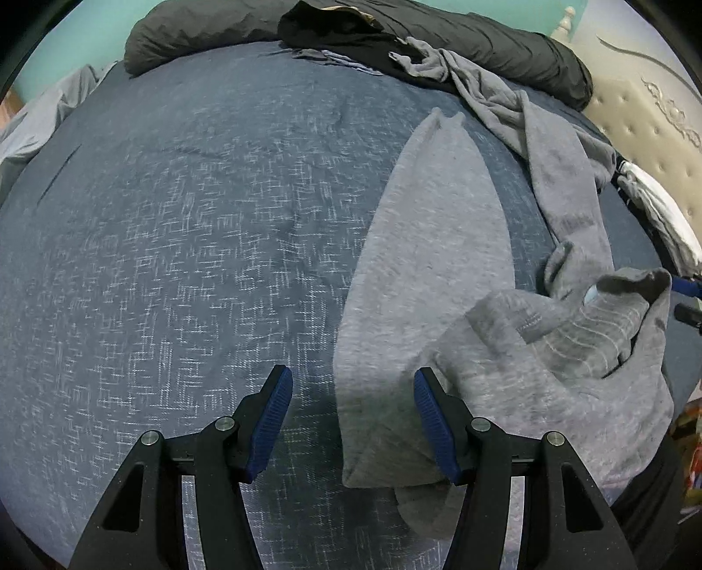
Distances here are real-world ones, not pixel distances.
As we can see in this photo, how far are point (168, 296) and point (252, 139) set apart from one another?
0.209m

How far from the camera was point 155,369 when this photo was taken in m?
0.155

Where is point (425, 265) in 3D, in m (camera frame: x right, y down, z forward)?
(0.064, -0.028, 0.228)

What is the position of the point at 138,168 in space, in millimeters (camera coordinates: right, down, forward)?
(-269, -165, 232)

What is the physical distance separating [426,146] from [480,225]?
0.431ft

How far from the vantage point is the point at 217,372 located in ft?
0.543

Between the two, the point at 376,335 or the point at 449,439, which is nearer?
the point at 449,439

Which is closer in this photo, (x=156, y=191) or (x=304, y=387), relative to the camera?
(x=304, y=387)

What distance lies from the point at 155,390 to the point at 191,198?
180 millimetres

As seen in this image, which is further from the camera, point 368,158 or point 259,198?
point 368,158

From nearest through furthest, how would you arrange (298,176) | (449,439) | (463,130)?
(449,439) < (298,176) < (463,130)

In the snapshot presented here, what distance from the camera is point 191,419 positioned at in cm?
14.7

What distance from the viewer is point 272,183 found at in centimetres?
23.8

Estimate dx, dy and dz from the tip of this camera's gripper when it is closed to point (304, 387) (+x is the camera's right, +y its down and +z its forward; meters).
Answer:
(-0.031, 0.025, 0.042)

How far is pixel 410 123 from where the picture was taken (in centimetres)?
32.6

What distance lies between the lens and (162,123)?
27.8cm

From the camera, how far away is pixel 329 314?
0.198 metres

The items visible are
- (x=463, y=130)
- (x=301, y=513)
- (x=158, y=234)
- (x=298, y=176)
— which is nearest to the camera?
(x=301, y=513)

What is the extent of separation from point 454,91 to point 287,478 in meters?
0.690

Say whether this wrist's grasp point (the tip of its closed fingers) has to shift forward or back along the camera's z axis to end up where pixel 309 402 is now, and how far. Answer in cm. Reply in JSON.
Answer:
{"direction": "forward", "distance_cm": 3.7}

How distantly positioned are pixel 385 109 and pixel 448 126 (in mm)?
99

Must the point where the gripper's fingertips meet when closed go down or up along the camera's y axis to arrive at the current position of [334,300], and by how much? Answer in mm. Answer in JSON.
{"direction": "up", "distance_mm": 33}

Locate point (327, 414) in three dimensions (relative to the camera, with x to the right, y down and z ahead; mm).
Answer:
(-16, 76, 166)

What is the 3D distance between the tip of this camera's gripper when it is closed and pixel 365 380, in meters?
0.052

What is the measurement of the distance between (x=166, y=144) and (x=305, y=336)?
12.75 inches

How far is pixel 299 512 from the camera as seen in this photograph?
13.4 cm

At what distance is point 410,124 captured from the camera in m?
0.322
